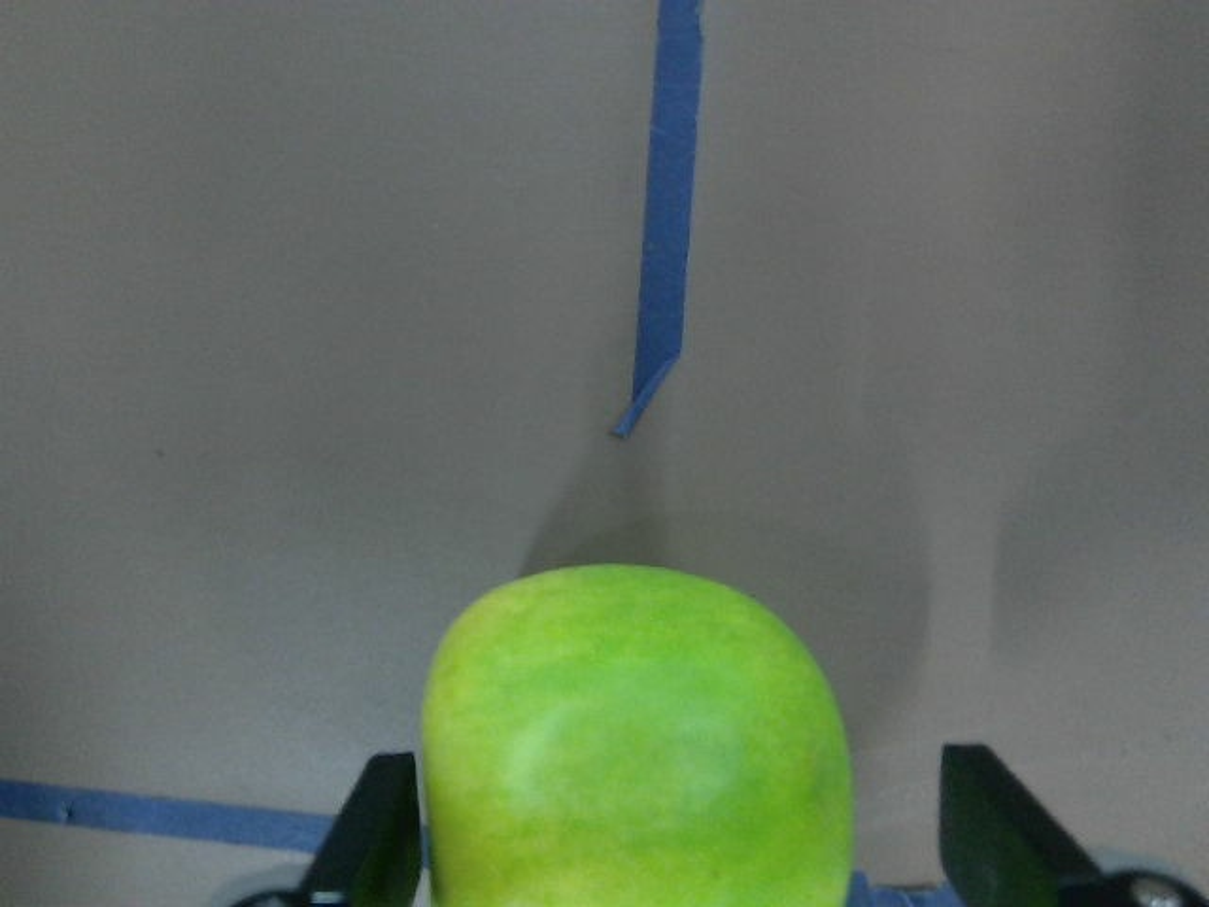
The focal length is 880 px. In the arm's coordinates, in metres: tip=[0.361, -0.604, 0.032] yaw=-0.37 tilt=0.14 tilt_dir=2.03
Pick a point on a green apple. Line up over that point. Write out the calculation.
Green apple: pixel (635, 747)
Going straight down, the gripper lands at: (673, 769)
Error right in the image ≈ -0.007 m
Error up in the image ≈ 0.006 m
Image right, in the arm's axes = (cos(yaw), sin(yaw)) = (cos(-0.37), sin(-0.37)) = (0.932, -0.362)
Image up, in the arm's axes = (-sin(yaw), cos(yaw)) = (0.362, 0.932)
Move = error right * image right + error up * image up = -0.007 * (0.932, -0.362) + 0.006 * (0.362, 0.932) = (-0.004, 0.008) m
Target = tip + move = (0.361, -0.604) + (-0.004, 0.008) = (0.357, -0.596) m
Distance to move = sqrt((-0.004)^2 + 0.008^2) = 0.009 m
Lined up before moving (within 0.02 m)? 0.009 < 0.02, so yes
